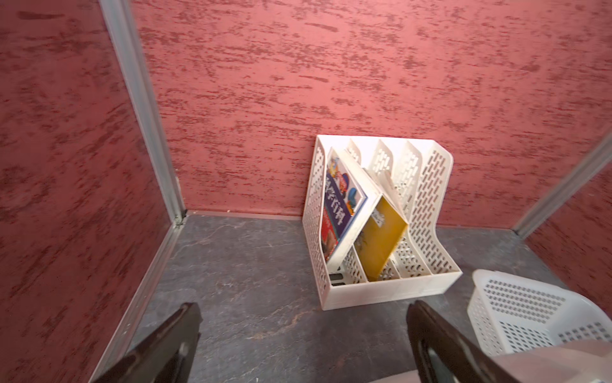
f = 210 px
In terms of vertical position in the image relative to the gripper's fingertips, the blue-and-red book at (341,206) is further up.
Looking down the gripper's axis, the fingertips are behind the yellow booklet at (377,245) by 29.5 cm.
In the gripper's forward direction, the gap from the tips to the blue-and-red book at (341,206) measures 33.2 cm.
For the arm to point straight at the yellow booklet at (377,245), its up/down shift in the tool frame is 21.6 cm down.
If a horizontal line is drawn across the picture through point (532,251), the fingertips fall below it.
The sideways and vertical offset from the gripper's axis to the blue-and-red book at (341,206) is 8.0 cm to the right and 14.8 cm down.
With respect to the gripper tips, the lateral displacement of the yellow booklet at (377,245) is 15.8 cm to the right.
